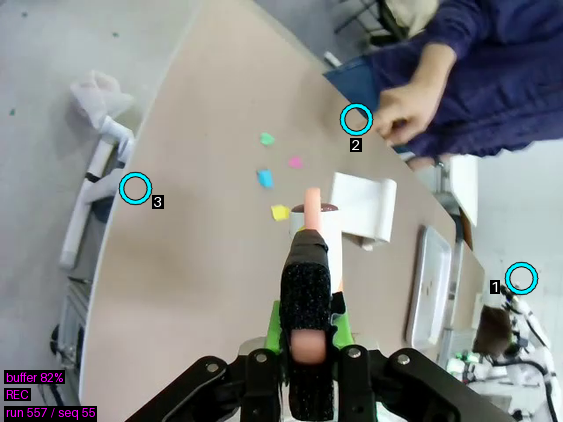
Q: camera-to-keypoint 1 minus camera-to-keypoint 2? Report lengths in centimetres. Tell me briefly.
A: 227.5 centimeters behind.
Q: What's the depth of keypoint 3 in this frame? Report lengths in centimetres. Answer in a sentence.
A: Keypoint 3 sits about 30.9 centimeters away.
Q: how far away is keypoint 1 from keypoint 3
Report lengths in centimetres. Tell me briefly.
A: 396.4 centimeters or so.
